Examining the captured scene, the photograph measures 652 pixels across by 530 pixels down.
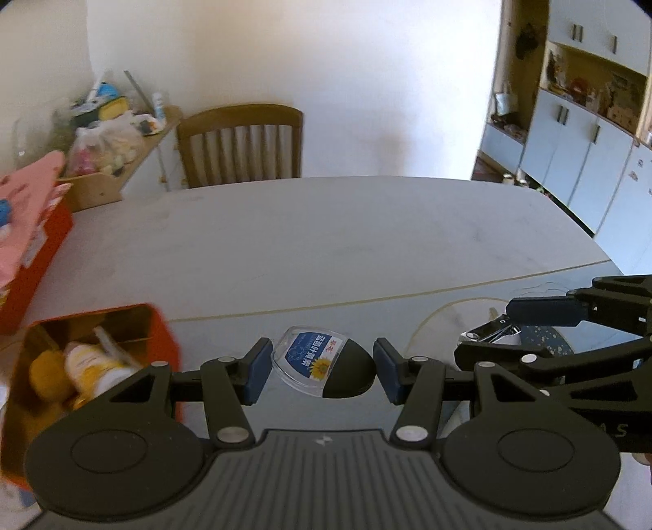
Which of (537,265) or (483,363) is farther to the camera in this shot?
(537,265)

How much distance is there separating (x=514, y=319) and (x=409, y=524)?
17.5 centimetres

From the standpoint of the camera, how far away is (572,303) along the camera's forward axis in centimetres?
13.1

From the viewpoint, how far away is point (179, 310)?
1.058 feet

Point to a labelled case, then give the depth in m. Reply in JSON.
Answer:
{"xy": [322, 367], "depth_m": 0.141}

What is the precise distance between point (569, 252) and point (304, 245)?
0.483 m

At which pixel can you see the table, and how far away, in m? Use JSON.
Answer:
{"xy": [326, 245], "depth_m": 0.412}

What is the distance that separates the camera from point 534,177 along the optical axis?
6.727ft

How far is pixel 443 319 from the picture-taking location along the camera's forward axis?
32.3 centimetres

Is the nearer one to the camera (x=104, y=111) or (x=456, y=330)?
(x=456, y=330)

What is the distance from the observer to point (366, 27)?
823 millimetres

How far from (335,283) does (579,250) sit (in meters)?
0.490

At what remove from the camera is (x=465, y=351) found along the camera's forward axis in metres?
0.142

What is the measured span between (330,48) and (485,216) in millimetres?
835

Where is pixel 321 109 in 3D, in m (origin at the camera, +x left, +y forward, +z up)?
(0.006, 1.036, 0.612)

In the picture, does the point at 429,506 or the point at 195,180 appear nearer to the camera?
the point at 429,506

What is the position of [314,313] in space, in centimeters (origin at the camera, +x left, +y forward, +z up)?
(0.9, 32.7, -4.5)

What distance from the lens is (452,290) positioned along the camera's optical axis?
1.166 ft

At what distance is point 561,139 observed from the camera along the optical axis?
1.630 metres
